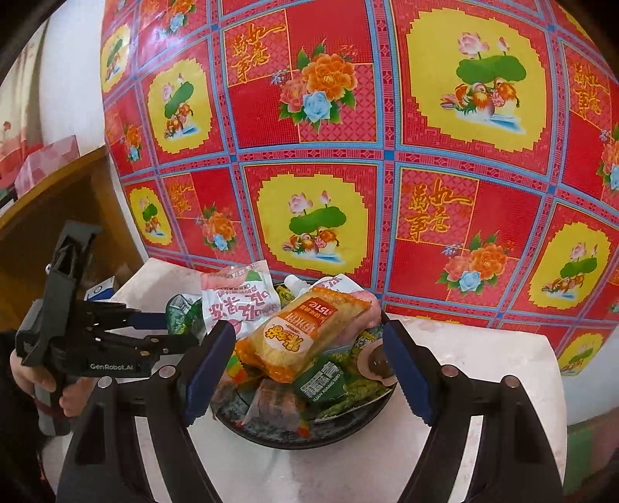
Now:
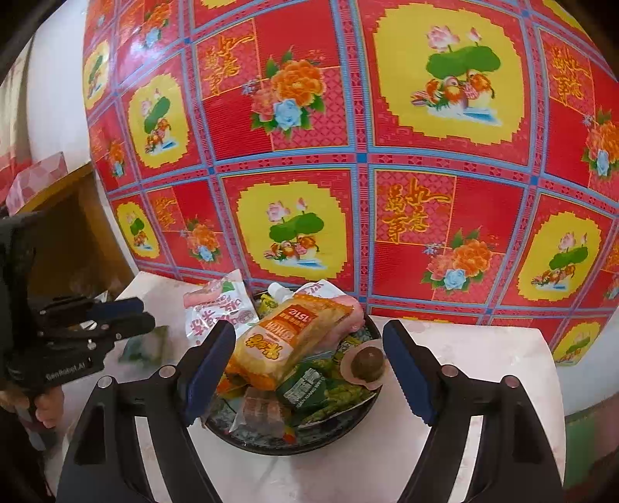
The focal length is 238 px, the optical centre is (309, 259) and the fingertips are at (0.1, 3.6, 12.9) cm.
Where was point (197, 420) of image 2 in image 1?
[207, 410]
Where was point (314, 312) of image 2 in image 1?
[334, 305]
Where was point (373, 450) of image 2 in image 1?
[386, 446]
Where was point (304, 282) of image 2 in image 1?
[321, 275]
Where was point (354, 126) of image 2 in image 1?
[383, 123]
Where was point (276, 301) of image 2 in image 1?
[292, 294]
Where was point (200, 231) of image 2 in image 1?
[217, 219]
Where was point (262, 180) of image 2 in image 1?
[286, 170]
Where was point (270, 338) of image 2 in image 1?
[290, 330]
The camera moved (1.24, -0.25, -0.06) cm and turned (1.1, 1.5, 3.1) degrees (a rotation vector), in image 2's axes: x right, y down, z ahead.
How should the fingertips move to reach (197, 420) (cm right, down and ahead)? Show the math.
Match in image 1: (207, 410)
Lens distortion: too large to triangulate
Estimated depth: about 15.2 cm
Right of the camera: about -9.6 cm
Down from the camera: about 13.7 cm
Offset = (right, down, depth) - fingertips = (-9.6, 13.7, 15.2) - (0.1, 3.6, 12.9) = (-9.7, 10.1, 2.3) cm
Between the fingers? no
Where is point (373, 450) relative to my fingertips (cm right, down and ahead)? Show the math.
Match in image 1: (386, 446)
Lens distortion: too large to triangulate
Estimated depth: about 12.4 cm
Right of the camera: about 4.5 cm
Down from the camera: about 13.5 cm
Offset = (right, down, depth) - fingertips = (4.5, 13.5, 12.4) - (0.1, 3.6, 12.9) = (4.4, 9.9, -0.5) cm
Between the fingers? no
